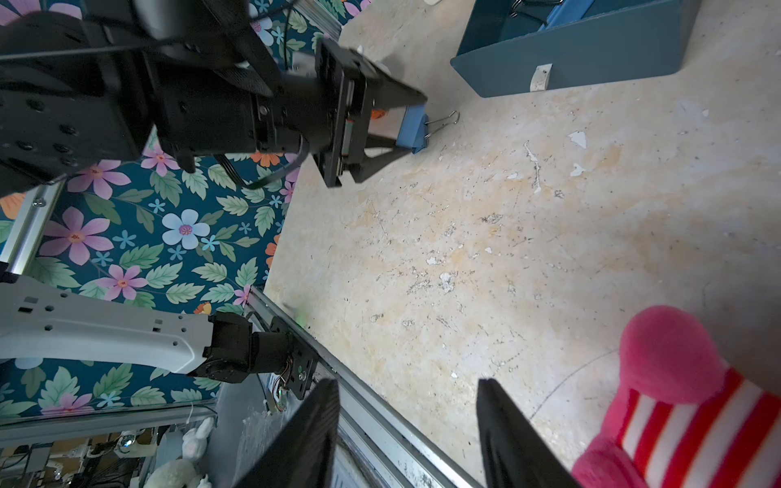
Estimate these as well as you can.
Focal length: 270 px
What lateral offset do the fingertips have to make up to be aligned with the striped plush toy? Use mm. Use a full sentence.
The off-center distance of the striped plush toy from the gripper centerline is 128 mm to the right.
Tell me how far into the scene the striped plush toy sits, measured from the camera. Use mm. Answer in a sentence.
The camera's distance to the striped plush toy comes out to 121 mm.
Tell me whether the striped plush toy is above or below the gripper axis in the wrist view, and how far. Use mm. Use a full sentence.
To bring the jaws onto the striped plush toy vertically in the wrist view, the gripper should travel 36 mm down.
